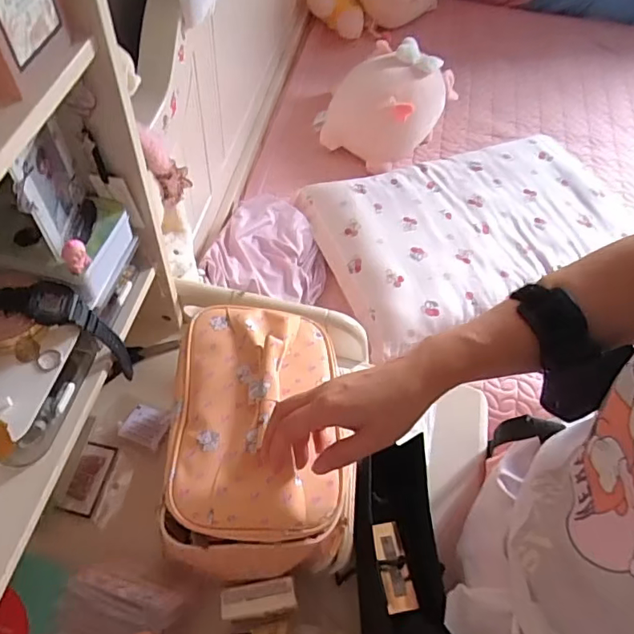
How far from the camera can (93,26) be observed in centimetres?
35.2

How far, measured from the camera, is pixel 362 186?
1101 millimetres

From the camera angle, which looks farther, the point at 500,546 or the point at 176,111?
the point at 176,111

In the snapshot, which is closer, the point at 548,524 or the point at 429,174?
the point at 548,524

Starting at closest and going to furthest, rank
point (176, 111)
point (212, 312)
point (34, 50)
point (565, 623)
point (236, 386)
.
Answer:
point (565, 623) → point (34, 50) → point (236, 386) → point (212, 312) → point (176, 111)

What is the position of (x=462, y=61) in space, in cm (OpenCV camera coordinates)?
(39.8, -71.1, 145.9)

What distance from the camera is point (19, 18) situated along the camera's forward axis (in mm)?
297

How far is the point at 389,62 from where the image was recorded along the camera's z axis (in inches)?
46.66

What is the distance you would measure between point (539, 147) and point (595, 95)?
0.39m

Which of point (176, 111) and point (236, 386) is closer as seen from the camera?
point (236, 386)

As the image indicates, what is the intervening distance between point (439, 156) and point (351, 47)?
45.2 cm

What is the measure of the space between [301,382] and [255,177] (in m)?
0.79

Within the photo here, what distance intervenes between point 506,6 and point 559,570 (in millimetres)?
1770

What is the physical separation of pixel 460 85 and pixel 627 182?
0.49 metres

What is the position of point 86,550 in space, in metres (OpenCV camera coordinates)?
(-0.243, 0.244, 0.533)

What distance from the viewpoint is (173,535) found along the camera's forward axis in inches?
16.86

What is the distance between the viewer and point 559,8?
1618 millimetres

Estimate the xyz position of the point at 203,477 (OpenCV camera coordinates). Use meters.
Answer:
(-0.095, 0.133, 0.426)

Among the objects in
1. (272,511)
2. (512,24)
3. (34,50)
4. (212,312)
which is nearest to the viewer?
(34,50)

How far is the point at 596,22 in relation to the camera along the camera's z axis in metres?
1.61

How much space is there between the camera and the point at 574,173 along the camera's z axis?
121.3 centimetres

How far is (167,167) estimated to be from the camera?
634 mm

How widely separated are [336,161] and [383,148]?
11.4 cm
